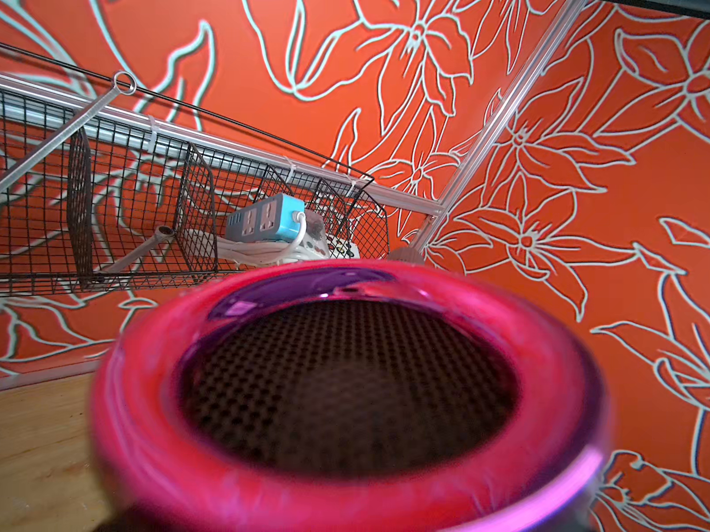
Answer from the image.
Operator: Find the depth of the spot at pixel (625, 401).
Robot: It's about 0.654 m away.
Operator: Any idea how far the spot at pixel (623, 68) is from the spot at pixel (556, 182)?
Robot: Looks like 0.241 m.
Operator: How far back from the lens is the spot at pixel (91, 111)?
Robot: The spot at pixel (91, 111) sits about 0.256 m away.
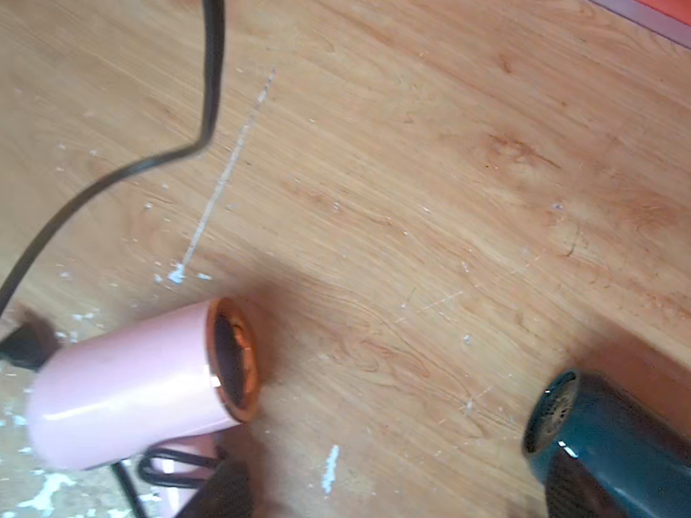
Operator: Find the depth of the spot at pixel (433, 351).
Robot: It's about 0.321 m away.
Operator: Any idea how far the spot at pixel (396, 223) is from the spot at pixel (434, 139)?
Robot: Looks like 0.072 m.
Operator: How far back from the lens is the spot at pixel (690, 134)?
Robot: The spot at pixel (690, 134) sits about 0.320 m away.
